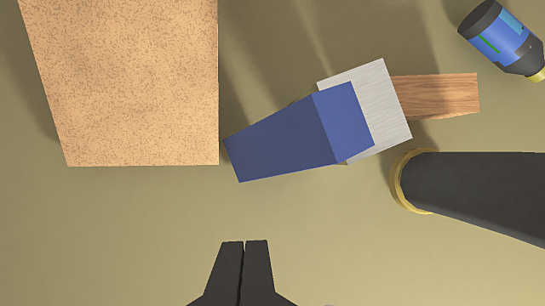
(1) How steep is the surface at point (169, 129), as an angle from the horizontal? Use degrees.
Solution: 34°
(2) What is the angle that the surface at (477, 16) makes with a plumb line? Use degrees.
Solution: 1°
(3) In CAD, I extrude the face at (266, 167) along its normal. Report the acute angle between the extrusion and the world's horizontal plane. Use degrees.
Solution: 22°
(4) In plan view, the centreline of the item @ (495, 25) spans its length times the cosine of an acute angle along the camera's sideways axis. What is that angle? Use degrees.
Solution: 36°
